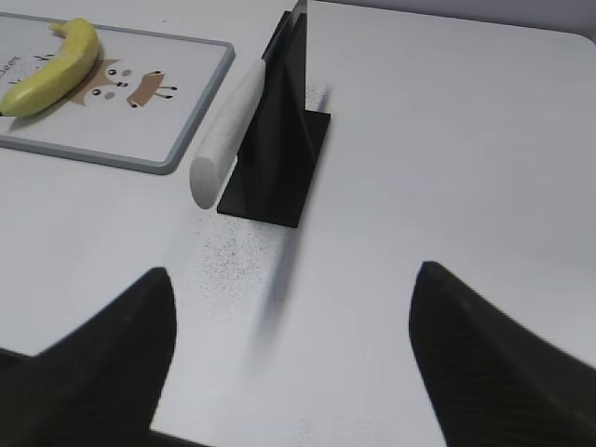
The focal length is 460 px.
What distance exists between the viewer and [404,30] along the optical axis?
60.0 centimetres

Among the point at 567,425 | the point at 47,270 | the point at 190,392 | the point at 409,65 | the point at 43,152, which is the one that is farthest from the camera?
the point at 409,65

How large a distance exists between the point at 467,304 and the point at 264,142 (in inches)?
10.62

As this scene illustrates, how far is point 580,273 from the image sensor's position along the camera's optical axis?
37.9cm

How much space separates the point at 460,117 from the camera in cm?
49.6

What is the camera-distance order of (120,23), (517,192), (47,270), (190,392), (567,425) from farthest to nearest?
(120,23) → (517,192) → (47,270) → (190,392) → (567,425)

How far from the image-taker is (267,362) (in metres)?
0.335

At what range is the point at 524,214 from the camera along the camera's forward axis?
415 millimetres

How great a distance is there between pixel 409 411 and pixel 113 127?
39.0cm

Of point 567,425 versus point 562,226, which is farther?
point 562,226

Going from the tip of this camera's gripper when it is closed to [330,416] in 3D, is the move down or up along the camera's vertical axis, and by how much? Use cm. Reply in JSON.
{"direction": "down", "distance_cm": 11.8}

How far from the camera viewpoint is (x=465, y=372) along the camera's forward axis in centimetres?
9.0

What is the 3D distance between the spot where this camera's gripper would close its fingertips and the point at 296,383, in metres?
0.228

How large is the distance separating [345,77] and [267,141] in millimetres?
226

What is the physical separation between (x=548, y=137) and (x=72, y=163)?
0.485 metres

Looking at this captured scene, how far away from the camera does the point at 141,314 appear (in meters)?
0.096

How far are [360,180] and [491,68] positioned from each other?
0.794ft

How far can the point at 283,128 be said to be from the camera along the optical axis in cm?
39.8

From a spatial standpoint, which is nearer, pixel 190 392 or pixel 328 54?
pixel 190 392

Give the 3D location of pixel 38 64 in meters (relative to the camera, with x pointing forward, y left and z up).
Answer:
(0.553, 0.313, 0.170)

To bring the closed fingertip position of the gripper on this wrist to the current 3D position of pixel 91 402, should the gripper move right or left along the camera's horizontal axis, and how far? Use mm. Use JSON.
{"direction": "left", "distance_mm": 32}

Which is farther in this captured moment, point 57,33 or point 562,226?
point 57,33

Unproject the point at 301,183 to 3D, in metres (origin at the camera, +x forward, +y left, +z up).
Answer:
(0.434, -0.001, 0.021)

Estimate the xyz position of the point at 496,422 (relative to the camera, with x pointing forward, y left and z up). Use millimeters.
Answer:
(77, -33, -36)

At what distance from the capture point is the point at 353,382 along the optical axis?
0.326m

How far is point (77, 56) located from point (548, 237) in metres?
0.517

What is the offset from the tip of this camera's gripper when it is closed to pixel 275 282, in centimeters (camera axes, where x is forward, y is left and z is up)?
(25.4, 1.9, -3.7)
